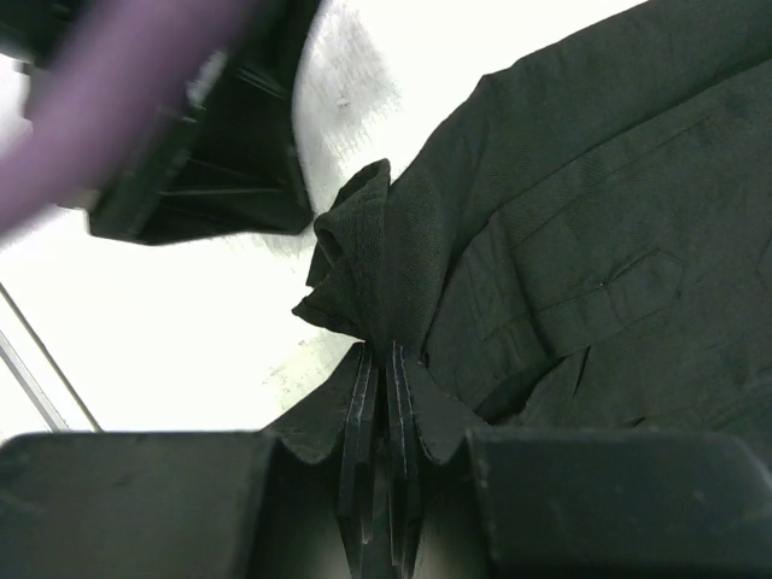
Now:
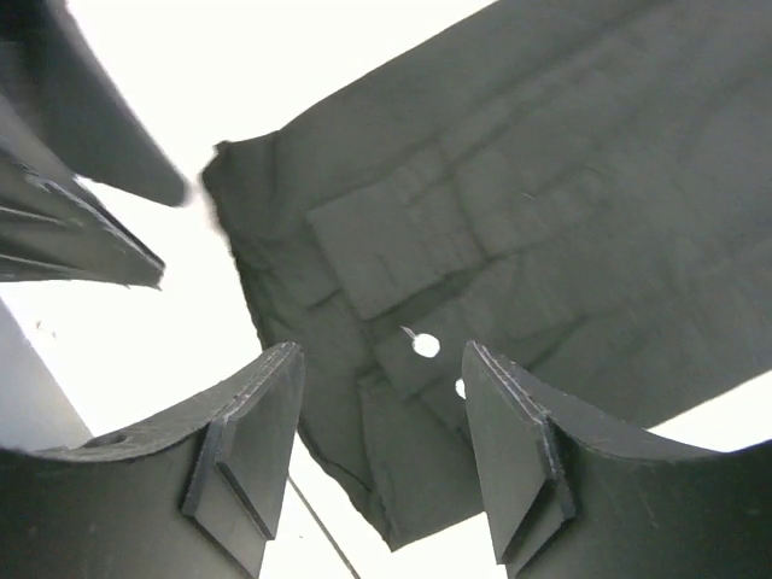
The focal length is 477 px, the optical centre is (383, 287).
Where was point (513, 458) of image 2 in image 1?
on the gripper
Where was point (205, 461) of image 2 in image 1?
on the gripper
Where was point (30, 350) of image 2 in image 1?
out of view
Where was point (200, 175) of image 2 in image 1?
hidden
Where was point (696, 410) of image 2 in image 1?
hidden
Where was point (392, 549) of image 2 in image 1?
out of view
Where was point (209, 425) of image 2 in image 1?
on the gripper
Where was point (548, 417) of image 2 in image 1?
on the gripper
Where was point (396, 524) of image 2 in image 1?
out of view
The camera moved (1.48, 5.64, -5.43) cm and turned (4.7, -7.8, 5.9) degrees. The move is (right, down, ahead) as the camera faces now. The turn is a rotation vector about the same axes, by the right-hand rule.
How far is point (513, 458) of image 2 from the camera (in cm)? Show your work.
Same point in image 1: it moves with the camera, so can't triangulate
Depth: about 9.3 cm
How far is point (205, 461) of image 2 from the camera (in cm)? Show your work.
Same point in image 1: it moves with the camera, so can't triangulate
Depth: about 7.2 cm
